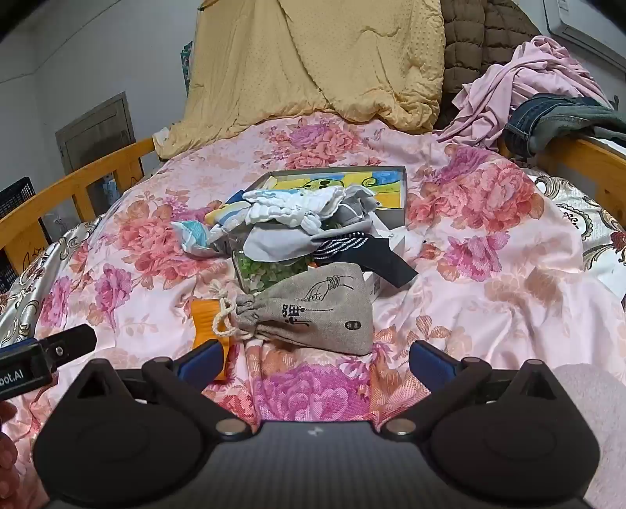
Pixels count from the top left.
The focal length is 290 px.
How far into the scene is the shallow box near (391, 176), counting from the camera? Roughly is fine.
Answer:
approximately 25 inches
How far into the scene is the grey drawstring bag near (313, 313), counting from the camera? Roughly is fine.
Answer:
approximately 10 inches
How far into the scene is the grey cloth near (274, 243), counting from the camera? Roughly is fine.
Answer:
approximately 13 inches
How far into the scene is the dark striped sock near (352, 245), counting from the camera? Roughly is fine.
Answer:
approximately 13 inches
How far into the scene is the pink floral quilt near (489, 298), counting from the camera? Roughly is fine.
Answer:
approximately 11 inches
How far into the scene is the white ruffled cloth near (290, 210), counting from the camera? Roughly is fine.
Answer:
approximately 14 inches
